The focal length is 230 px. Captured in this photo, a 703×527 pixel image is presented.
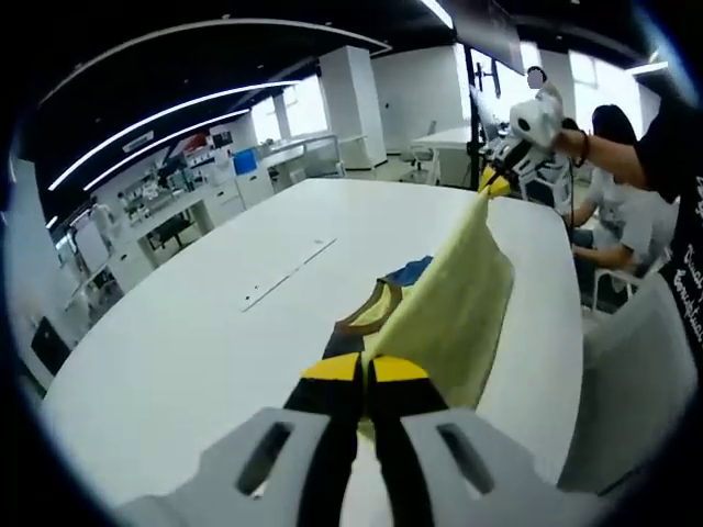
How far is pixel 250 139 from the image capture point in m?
5.910

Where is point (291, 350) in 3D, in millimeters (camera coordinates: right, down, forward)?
(-107, 141, 326)

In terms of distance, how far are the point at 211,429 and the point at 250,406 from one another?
0.081 metres

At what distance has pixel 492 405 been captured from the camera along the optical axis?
20.3 centimetres

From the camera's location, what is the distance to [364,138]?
3671 millimetres

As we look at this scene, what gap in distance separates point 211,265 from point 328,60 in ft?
15.700

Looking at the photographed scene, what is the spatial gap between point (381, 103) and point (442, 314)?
18.373ft

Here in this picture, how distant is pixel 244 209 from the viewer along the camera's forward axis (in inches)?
86.33

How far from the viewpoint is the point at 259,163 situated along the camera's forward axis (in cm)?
274.3

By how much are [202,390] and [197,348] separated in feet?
0.337

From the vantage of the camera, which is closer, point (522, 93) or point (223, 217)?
point (223, 217)

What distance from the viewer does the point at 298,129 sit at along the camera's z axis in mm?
5279

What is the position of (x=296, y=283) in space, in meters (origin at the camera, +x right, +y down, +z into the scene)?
(-0.135, 0.051, 0.465)

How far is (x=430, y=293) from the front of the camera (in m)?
0.153

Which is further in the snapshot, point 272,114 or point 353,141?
point 272,114

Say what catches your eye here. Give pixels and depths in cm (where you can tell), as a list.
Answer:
- white chair [633, 394]
- white table [187, 340]: 35.5 cm
- seated person [616, 203]
- thin pale strip [287, 277]: 48.8 cm

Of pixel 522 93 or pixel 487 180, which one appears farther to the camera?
pixel 522 93

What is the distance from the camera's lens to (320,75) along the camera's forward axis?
4212 mm
